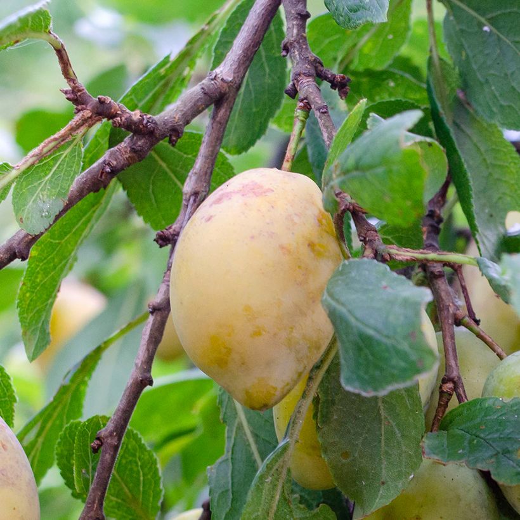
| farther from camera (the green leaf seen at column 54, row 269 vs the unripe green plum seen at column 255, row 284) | the green leaf |
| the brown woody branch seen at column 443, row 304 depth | 10.2 inches |
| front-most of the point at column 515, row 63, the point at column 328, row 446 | the point at column 328, row 446 |
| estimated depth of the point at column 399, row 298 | 7.8 inches |
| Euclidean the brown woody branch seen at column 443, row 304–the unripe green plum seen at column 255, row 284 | 2.4 inches |
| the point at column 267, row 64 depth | 12.8 inches |
